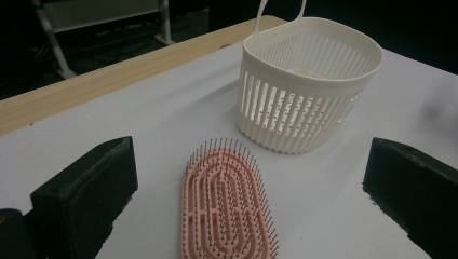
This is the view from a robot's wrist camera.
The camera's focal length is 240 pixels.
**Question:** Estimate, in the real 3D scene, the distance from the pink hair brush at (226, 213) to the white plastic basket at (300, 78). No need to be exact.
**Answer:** 13 cm

